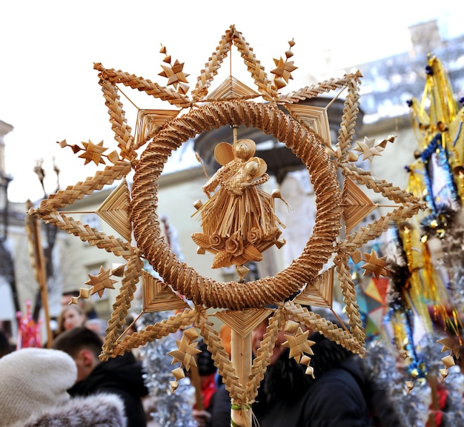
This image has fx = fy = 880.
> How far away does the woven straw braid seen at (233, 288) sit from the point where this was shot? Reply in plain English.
The woven straw braid seen at (233, 288) lies at roughly 1.87m from the camera.
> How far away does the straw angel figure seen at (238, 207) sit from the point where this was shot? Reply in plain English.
The straw angel figure seen at (238, 207) lies at roughly 1.96m from the camera.
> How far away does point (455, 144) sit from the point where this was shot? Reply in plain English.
Point (455, 144) lies at roughly 2.51m from the camera.
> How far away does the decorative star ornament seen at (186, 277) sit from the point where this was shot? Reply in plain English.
The decorative star ornament seen at (186, 277) lies at roughly 1.88m from the camera.
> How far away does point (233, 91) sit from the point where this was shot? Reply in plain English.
Point (233, 91) lies at roughly 1.97m from the camera.
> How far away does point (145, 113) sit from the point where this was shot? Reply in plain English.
Point (145, 113) lies at roughly 1.94m from the camera.
